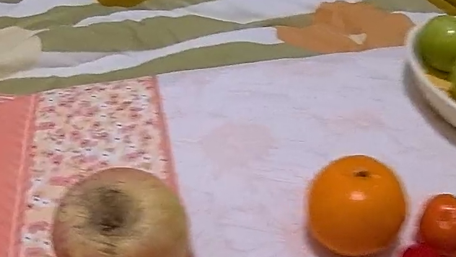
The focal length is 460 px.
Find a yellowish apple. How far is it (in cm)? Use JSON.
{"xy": [122, 231], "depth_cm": 22.3}
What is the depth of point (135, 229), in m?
0.223
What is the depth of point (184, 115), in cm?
36.9
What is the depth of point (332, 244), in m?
0.246
